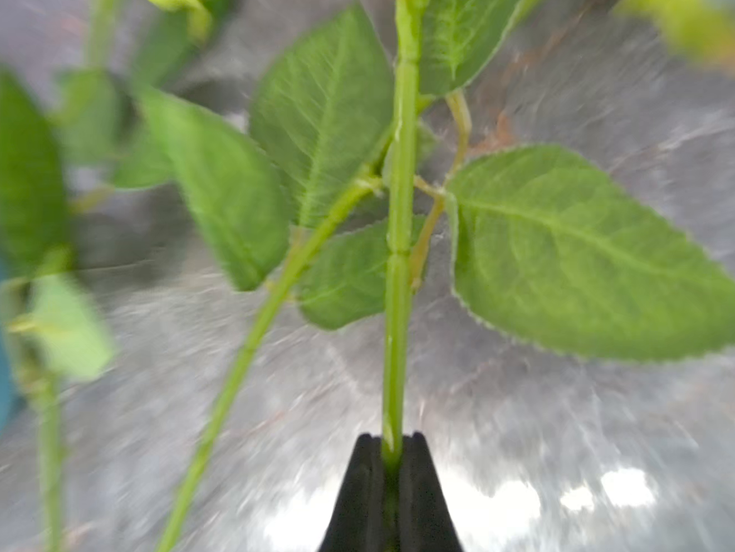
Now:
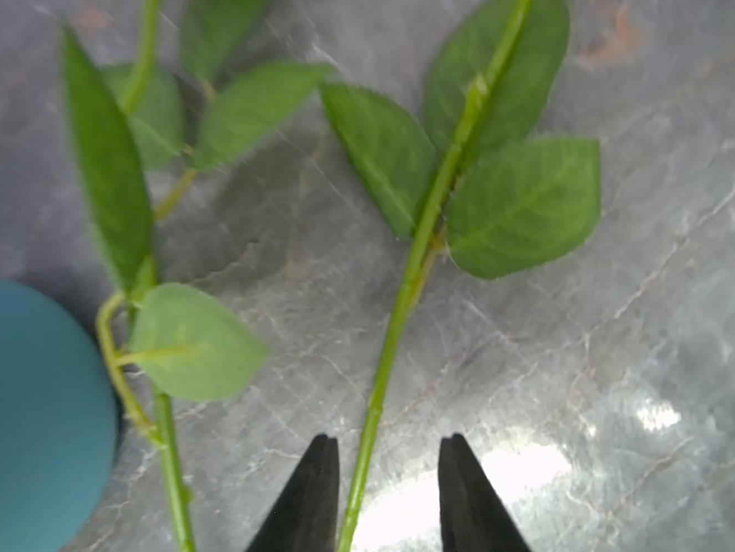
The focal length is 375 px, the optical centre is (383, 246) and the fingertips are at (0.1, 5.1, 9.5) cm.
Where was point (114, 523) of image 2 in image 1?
[11, 459]
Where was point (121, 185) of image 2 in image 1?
[35, 186]
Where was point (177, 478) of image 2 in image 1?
[53, 438]
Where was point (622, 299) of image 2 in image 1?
[459, 377]
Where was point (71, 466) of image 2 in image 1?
out of view
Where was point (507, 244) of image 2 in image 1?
[353, 301]
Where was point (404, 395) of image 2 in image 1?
[260, 414]
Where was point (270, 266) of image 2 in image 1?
[172, 271]
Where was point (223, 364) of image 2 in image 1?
[87, 351]
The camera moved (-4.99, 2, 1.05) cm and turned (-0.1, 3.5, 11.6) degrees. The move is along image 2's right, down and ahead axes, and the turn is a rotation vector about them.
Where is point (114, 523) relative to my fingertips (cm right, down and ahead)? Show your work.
Same point in image 1: (11, 459)
Lens distortion: small
Corrected for the turn = (11, 459) rotated by (0.1, -3.5, -11.6) degrees = (18, 548)
Parallax in x = 18 - 114 = -96 px
Pixels from centre = 18 - 383 = -365 px
Depth = (focal length * move right - pixels from centre * move ahead) / parallax = (375 * (-4.99) - (-365) * 1.05) / (-96) = (-1871.25 - (-383.25)) / (-96) = -1488 / (-96) = 15.5 cm
Right of the camera: about -11.2 cm
Down from the camera: about 10.7 cm
Offset = (right, down, depth) - fingertips = (-11.2, 10.7, 15.5) - (0.1, 5.1, 9.5) = (-11.3, 5.6, 6.0) cm
Is that point where the fingertips would close? no
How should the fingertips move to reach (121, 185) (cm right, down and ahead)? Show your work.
Same point in image 1: (35, 186)
Lens distortion: small
Corrected for the turn = (35, 186) rotated by (0.1, -3.5, -11.6) degrees = (-16, 260)
Parallax in x = -16 - 121 = -137 px
Pixels from centre = -16 - 383 = -399 px
Depth = (focal length * move right - pixels from centre * move ahead) / parallax = (375 * (-4.99) - (-399) * 1.05) / (-137) = (-1871.25 - (-418.95)) / (-137) = -1452.3 / (-137) = 10.6 cm
Right of the camera = (x - centre x) * depth / focal length = (121 - 383) * 10.6 / 375 = -7.4 cm
Down from the camera = (y - centre y) * depth / focal length = (185 - 246) * 10.6 / 375 = -1.7 cm
Offset = (right, down, depth) - fingertips = (-7.4, -1.7, 10.6) - (0.1, 5.1, 9.5) = (-7.5, -6.8, 1.1) cm
Is that point where the fingertips would close? no
